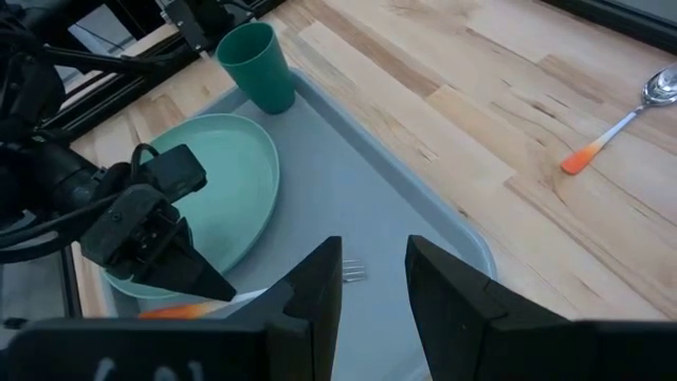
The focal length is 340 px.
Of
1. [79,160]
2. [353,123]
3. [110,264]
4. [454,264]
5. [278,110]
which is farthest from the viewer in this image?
[278,110]

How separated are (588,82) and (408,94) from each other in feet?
0.671

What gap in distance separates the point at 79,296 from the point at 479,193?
0.498m

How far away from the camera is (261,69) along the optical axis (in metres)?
0.417

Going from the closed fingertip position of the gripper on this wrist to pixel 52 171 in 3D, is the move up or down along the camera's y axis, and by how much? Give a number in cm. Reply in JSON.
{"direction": "up", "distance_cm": 3.5}

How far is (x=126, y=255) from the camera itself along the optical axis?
0.795 feet

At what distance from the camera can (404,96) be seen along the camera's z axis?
450mm

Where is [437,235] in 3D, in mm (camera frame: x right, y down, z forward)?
(95, 42, 346)

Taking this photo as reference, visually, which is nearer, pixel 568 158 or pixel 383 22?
pixel 568 158

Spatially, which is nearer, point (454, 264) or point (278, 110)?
point (454, 264)

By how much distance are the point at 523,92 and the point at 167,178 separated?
0.397 meters

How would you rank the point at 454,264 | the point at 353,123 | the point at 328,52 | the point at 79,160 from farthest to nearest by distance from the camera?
the point at 328,52, the point at 353,123, the point at 79,160, the point at 454,264

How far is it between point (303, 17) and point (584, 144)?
48.0 centimetres

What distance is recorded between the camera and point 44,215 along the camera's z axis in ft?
0.859

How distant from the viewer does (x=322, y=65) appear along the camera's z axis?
0.524 m

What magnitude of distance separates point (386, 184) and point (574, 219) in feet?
0.611

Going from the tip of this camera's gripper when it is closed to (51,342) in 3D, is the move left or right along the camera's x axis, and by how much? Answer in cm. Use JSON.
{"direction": "left", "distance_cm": 4.0}

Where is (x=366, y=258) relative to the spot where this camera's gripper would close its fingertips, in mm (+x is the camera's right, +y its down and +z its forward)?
(13, 49, 244)

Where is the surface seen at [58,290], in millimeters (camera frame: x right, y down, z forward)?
(-371, 126, 442)

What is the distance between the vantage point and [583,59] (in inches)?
15.98

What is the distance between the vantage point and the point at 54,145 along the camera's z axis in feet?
0.891

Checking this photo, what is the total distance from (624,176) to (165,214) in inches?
16.36

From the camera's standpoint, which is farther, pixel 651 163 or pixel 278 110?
pixel 278 110

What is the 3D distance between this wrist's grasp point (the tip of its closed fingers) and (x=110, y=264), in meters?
0.199

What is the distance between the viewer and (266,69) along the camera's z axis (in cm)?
42.1

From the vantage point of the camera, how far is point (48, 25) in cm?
77.4

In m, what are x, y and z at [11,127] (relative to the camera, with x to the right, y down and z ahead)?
(-0.226, -0.045, 0.231)
